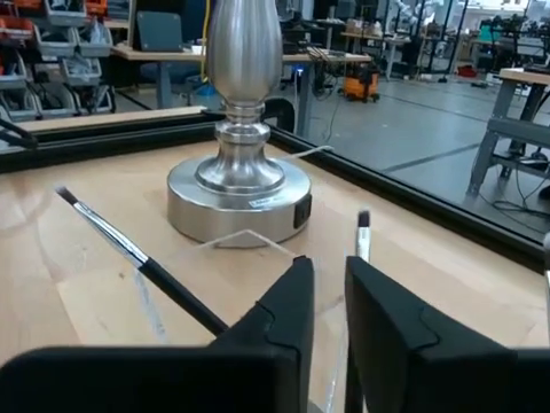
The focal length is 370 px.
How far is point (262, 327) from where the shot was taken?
6.4 cm

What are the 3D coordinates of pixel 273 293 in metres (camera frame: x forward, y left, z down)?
(0.079, 0.000, 0.018)

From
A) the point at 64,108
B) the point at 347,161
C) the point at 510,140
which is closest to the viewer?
the point at 347,161

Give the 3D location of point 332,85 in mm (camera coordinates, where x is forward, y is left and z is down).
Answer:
(4692, -746, -1547)

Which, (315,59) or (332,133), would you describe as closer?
(315,59)

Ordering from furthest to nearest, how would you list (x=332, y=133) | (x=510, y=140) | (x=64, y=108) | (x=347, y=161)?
(x=332, y=133) → (x=510, y=140) → (x=64, y=108) → (x=347, y=161)

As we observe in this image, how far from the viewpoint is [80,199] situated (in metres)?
0.342

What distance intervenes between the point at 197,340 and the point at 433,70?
595.8 cm

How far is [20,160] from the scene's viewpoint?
0.383 meters

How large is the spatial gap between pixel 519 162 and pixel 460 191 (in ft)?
1.280

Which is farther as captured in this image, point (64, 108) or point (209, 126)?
point (64, 108)

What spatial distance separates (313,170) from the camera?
435 millimetres

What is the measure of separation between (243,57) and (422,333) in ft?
0.810

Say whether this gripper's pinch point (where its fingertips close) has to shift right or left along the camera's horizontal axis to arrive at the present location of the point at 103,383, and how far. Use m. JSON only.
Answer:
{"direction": "left", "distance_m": 0.031}

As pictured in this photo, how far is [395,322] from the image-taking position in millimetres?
65

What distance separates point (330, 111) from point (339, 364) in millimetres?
4029

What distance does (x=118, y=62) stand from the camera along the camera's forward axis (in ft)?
6.263

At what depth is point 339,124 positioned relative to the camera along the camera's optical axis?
3.661 m

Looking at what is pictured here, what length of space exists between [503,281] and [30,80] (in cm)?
197.2

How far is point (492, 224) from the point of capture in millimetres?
321

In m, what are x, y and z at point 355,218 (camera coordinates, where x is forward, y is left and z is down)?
(0.340, -0.075, 0.011)

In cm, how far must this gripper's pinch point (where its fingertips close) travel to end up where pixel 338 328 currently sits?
12.5

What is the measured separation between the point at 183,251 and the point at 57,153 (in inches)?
8.83

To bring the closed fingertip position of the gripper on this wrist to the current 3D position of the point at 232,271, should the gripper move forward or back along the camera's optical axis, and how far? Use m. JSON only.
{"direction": "forward", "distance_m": 0.154}

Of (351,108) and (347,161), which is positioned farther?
(351,108)

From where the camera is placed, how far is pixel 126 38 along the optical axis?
6.313ft

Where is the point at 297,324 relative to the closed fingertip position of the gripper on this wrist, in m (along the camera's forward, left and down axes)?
(-0.043, 0.011, 0.002)
